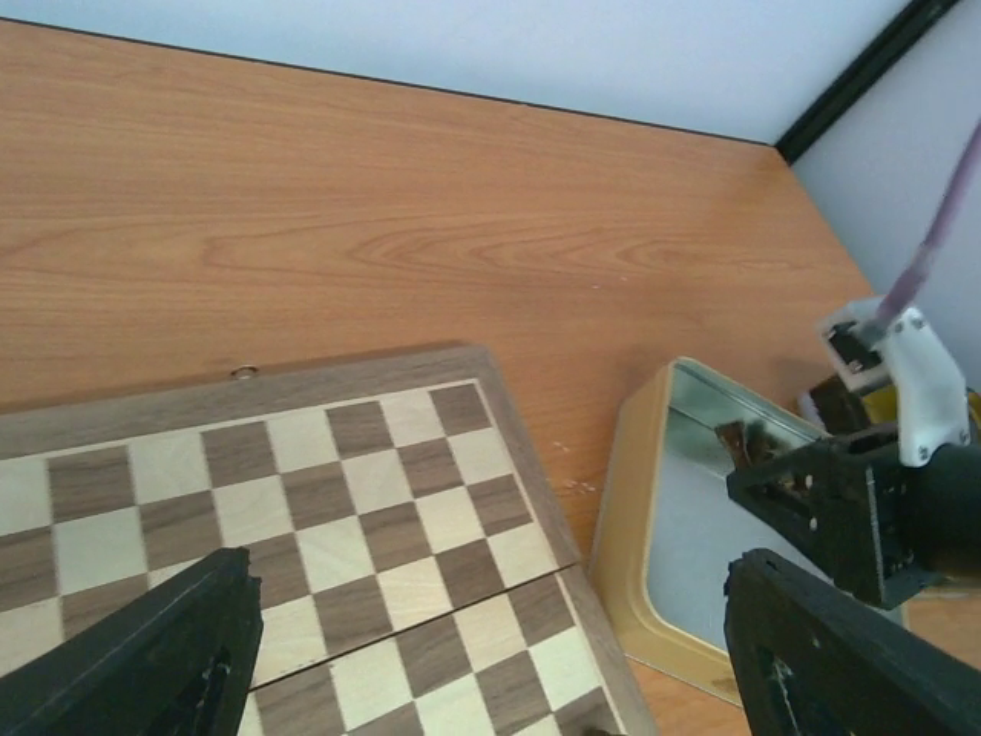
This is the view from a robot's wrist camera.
how much further forward from the jaw tips to the cream square at pixel x=100, y=551
11.8 centimetres
How far laterally do the gripper fingers have to travel to be aligned with the cream square at pixel x=100, y=551?
left: 16.3 centimetres
